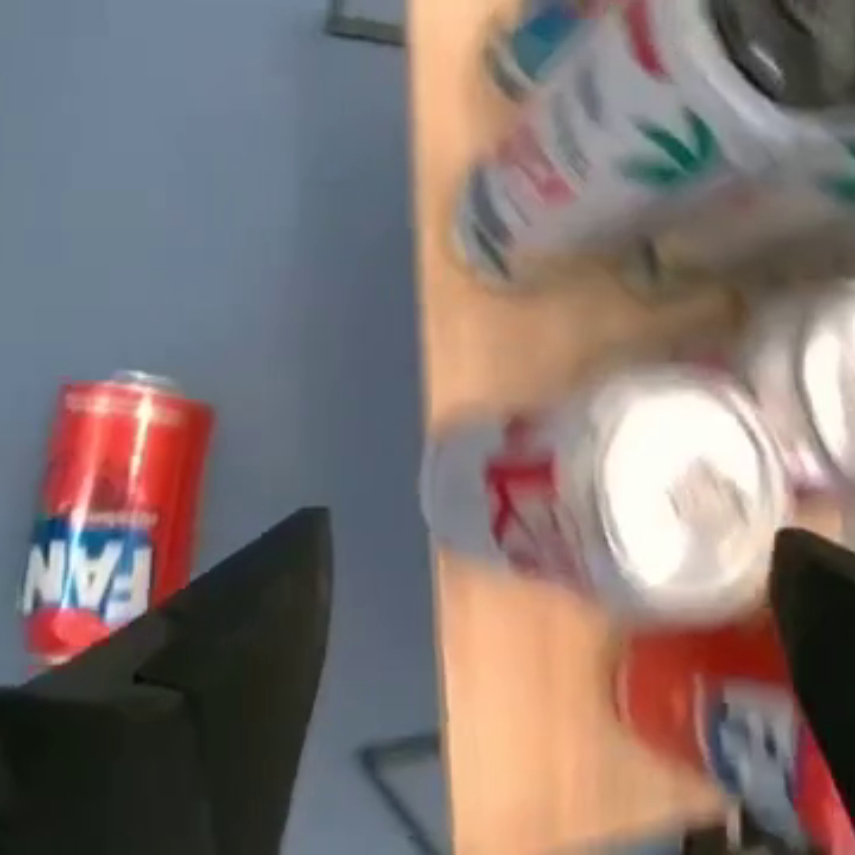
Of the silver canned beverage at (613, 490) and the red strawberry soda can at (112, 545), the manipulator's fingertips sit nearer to the silver canned beverage.
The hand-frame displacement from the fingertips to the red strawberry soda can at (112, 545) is 164 mm to the left, 94 mm down and 174 mm forward.
